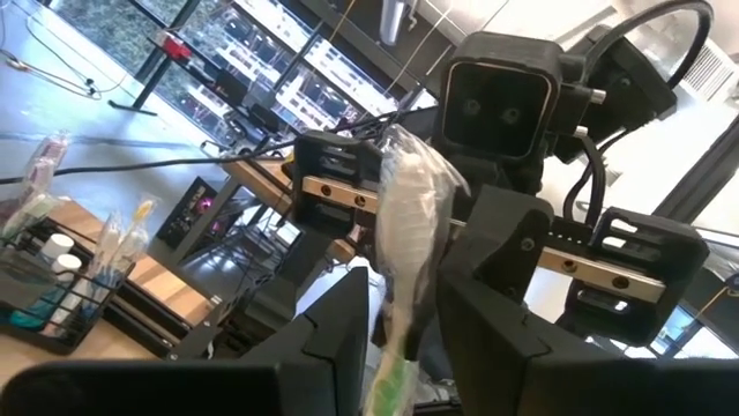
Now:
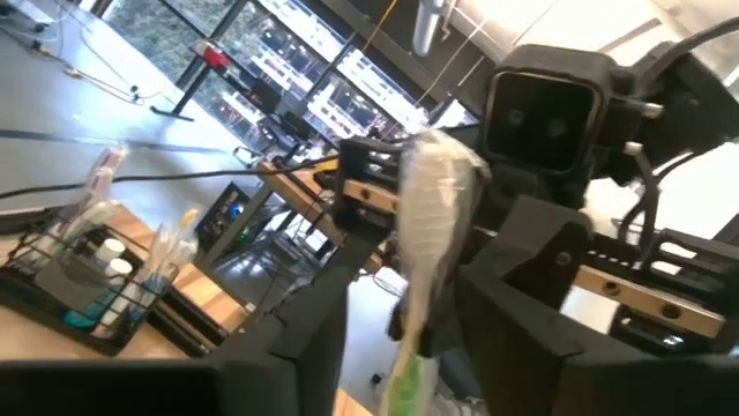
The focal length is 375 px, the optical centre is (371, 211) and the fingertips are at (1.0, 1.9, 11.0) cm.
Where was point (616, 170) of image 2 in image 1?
[559, 148]
